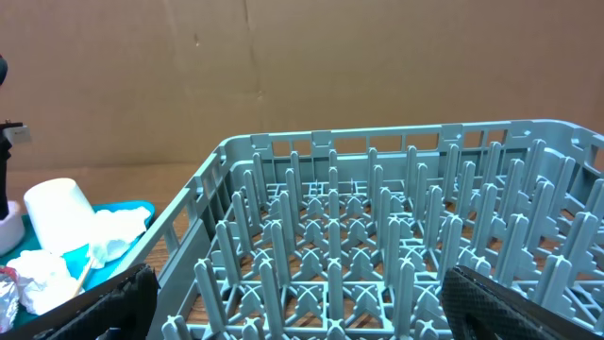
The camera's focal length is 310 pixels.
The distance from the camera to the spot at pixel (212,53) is 56 cm.
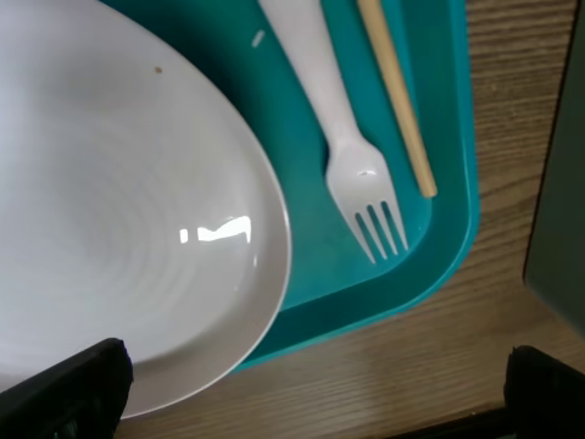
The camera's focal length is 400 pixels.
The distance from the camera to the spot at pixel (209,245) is 17 cm.
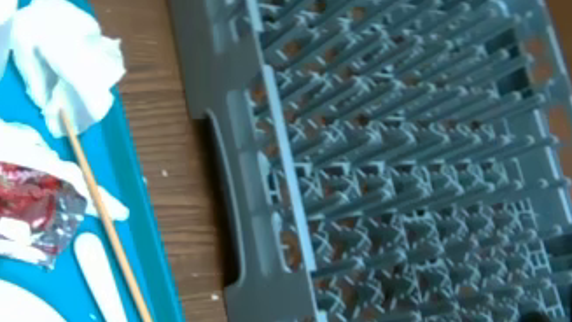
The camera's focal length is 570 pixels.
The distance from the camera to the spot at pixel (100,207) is 42 cm.
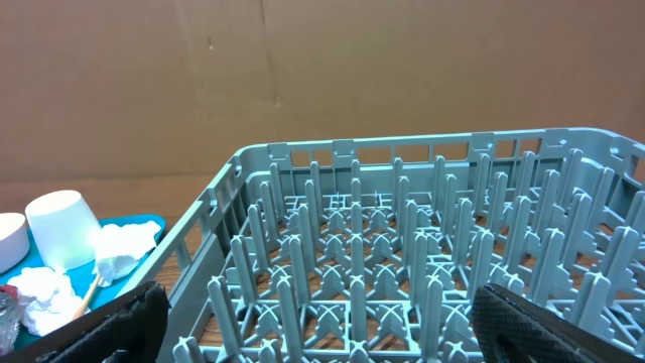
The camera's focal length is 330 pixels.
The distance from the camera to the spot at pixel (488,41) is 51 cm.
